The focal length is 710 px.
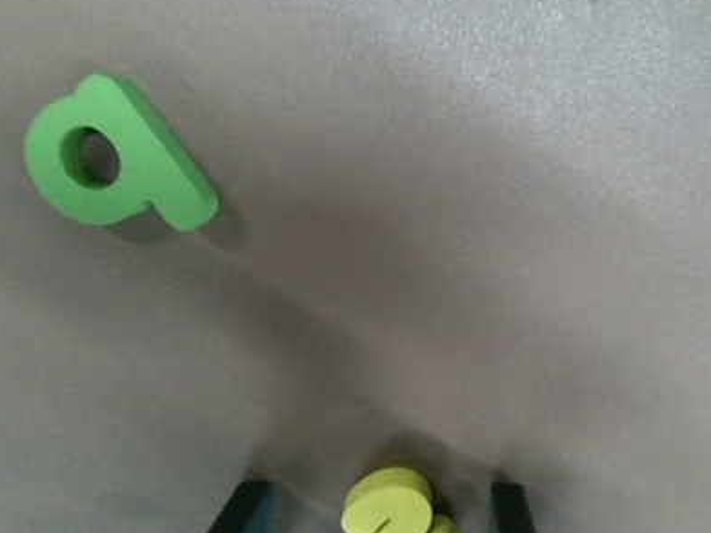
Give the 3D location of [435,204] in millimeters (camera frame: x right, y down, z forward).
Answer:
(16, -12, 140)

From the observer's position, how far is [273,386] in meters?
0.15

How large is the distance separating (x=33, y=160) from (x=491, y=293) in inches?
3.58

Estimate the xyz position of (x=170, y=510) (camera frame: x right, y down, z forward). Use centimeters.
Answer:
(-4.1, 5.4, 16.1)

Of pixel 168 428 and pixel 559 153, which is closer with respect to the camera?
pixel 559 153

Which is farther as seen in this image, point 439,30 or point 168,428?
point 168,428

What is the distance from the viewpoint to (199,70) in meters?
0.14

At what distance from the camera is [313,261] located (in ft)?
0.47

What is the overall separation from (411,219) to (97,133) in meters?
0.06

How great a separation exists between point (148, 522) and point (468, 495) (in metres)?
0.07

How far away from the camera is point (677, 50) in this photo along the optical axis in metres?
0.13

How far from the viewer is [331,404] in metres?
0.15

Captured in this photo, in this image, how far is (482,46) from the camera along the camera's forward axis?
0.13 meters

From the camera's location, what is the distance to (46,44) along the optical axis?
0.14 metres

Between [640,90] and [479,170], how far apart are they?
0.04 metres

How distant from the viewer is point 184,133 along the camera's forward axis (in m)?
0.14

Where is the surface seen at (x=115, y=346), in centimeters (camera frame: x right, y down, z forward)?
(-5.0, 1.7, 15.3)

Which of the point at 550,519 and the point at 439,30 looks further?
the point at 550,519

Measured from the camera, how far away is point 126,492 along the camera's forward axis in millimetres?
160

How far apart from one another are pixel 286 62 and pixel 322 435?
0.08m

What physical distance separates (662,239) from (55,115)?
0.390 feet
